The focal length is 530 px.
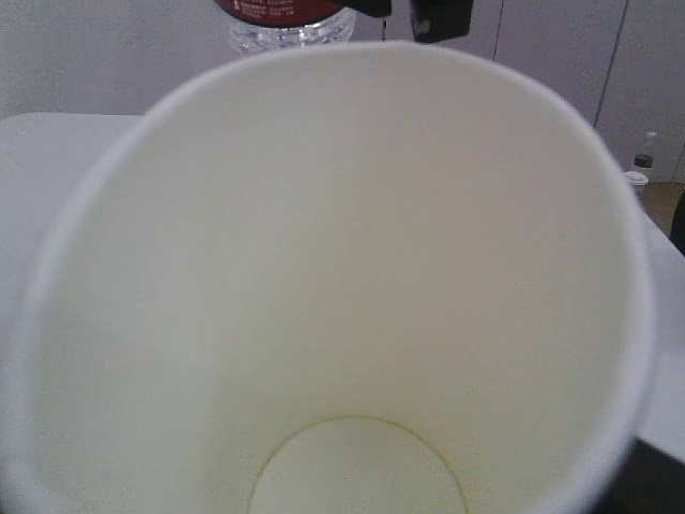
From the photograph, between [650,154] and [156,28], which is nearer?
[156,28]

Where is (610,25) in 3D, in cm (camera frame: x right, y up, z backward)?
(79.6, 68.9, -156.4)

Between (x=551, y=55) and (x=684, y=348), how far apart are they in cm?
159.5

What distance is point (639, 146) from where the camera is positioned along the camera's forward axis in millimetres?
1778

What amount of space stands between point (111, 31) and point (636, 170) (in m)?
1.591

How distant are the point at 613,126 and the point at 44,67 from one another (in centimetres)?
169.1

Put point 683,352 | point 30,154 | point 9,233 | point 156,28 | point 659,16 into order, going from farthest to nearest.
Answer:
point 659,16
point 156,28
point 30,154
point 9,233
point 683,352

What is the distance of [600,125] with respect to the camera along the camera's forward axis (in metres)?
1.751

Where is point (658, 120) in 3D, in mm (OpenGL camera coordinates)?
(1028, 443, -1722)

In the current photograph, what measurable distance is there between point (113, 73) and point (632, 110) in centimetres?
160.6

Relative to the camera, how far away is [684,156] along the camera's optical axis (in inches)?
69.99

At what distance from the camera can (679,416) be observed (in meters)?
0.243

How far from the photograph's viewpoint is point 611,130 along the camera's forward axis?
176.0 centimetres

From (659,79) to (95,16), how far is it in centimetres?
164.3

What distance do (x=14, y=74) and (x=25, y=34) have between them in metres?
0.047

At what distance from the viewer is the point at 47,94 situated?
0.641 meters

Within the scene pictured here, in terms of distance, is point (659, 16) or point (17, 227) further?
point (659, 16)

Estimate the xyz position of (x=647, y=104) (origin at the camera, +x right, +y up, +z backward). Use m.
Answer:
(0.978, 0.488, -1.693)

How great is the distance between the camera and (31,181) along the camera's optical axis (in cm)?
43.1

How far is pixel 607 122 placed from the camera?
1.744 meters

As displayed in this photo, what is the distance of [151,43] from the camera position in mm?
762

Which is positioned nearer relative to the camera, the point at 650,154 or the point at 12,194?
the point at 12,194

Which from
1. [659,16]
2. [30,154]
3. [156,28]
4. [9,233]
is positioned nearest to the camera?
[9,233]
